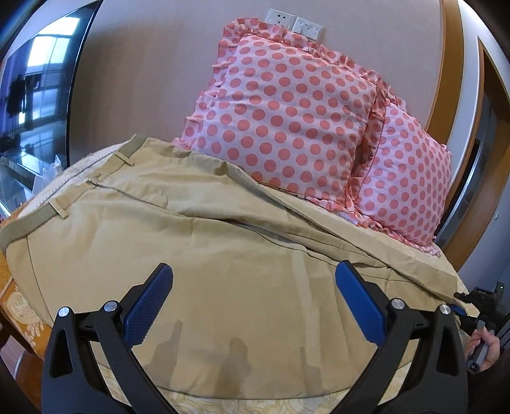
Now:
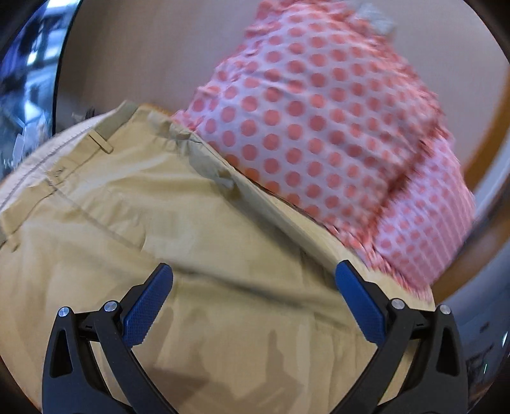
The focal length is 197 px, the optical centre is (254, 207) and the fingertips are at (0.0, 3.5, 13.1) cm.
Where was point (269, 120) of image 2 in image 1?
[242, 127]
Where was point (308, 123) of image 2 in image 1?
[270, 122]
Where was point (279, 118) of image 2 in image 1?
[248, 124]
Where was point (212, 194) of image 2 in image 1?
[211, 181]
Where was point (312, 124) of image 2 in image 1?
[274, 122]
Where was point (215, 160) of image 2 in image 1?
[210, 159]
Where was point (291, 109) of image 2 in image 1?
[256, 116]
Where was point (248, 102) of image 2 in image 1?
[224, 119]
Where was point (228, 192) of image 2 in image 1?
[223, 179]
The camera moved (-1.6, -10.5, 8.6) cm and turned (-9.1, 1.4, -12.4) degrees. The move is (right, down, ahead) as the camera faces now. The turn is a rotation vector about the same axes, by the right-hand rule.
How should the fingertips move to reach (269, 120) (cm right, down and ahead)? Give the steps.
In image 1: (242, 127)
Lens distortion: small
With the camera's turn undone = (242, 127) rotated by (9.1, -1.4, 12.4) degrees = (259, 86)
Disparity in y = 86 - 120 = -34 px
Pixels from centre = 86 - 207 = -121 px
Depth = (focal length × move down - pixels from centre × move ahead) / disparity = (197 × (-10.5) - (-121) × 8.6) / (-34) = (-2068.5 - (-1040.6)) / (-34) = -1027.9 / (-34) = 30.2 cm
Right of the camera ≈ 2.5 cm
Down from the camera ≈ -14.3 cm
From the fingertips = (right, down, depth) - fingertips = (2.5, -14.3, 30.2) - (0.0, 3.5, 13.1) = (2.5, -17.8, 17.1) cm
Between the fingers? no
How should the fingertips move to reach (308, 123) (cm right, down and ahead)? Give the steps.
In image 1: (270, 122)
Lens distortion: small
With the camera's turn undone = (270, 122) rotated by (9.1, -1.4, 12.4) degrees = (289, 88)
Disparity in y = 88 - 123 = -35 px
Pixels from centre = 88 - 207 = -119 px
Depth = (focal length × move down - pixels from centre × move ahead) / disparity = (197 × (-10.5) - (-119) × 8.6) / (-35) = (-2068.5 - (-1023.4)) / (-35) = -1045.1 / (-35) = 29.9 cm
Right of the camera ≈ 8.9 cm
Down from the camera ≈ -14.1 cm
From the fingertips = (right, down, depth) - fingertips = (8.9, -14.1, 29.9) - (0.0, 3.5, 13.1) = (8.9, -17.6, 16.8) cm
Between the fingers? no
